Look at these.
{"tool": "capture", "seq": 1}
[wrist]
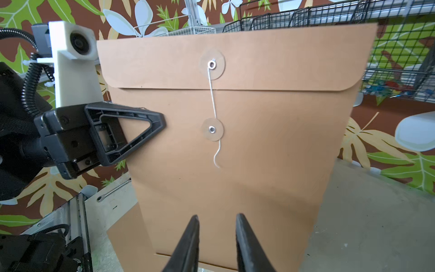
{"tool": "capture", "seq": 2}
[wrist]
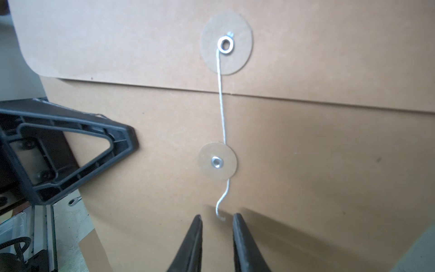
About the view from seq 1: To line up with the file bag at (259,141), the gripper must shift right.
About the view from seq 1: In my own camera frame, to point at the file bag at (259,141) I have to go up.
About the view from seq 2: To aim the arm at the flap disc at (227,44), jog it zero centimetres right and nine centimetres up.
